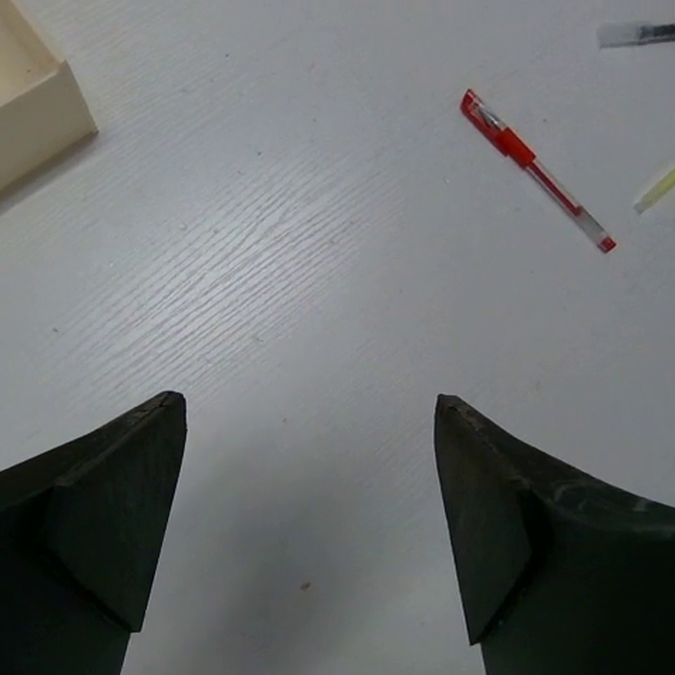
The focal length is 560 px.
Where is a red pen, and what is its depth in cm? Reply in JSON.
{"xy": [504, 140], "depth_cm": 37.8}
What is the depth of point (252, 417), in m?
0.339
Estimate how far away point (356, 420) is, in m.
0.350
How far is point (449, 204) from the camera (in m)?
0.372
